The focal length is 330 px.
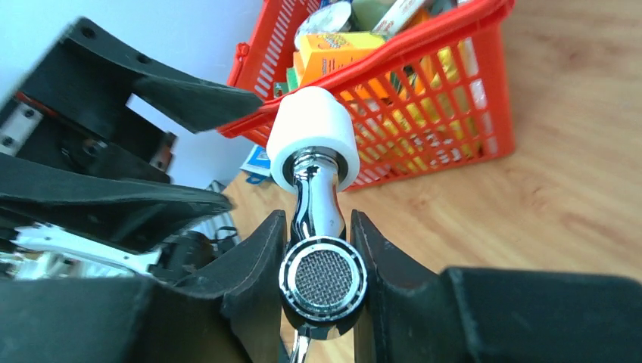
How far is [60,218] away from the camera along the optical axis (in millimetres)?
168

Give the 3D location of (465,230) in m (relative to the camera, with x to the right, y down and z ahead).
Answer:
(0.178, 0.061, 0.390)

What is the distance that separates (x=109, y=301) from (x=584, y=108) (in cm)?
48.9

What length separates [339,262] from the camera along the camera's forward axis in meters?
0.090

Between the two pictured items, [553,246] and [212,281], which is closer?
[212,281]

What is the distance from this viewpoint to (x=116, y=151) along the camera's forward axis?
207mm

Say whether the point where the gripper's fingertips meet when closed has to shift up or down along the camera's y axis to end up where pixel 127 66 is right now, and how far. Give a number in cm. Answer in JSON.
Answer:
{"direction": "up", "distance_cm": 8.9}

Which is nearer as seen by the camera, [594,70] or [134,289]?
[134,289]

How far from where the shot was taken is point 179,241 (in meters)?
0.486

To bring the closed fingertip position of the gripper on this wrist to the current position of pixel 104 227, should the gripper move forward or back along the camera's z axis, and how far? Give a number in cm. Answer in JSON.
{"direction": "forward", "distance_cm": 3.5}

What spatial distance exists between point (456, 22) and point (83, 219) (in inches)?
10.49

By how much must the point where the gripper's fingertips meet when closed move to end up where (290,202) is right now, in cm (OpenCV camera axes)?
(-4.5, 2.4, 45.7)

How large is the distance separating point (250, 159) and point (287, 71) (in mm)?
290

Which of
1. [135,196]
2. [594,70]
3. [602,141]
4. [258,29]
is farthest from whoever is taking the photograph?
[258,29]

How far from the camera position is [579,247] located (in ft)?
1.035

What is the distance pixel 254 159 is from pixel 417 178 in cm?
36.0

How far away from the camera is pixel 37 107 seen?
182 mm

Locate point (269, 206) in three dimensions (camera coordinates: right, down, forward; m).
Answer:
(-0.094, 0.052, 0.637)

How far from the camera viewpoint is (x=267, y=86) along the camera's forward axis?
1.541 feet

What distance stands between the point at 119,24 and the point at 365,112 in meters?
0.502

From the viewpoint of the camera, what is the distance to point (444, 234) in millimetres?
402

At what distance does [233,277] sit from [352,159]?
7.4 centimetres

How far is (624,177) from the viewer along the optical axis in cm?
32.1

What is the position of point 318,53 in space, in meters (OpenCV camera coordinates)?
(0.001, -0.149, 0.381)

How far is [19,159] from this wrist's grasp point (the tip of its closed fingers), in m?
0.141

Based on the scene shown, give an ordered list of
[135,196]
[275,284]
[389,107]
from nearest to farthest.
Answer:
[275,284]
[135,196]
[389,107]

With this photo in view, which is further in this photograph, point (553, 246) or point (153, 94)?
point (553, 246)
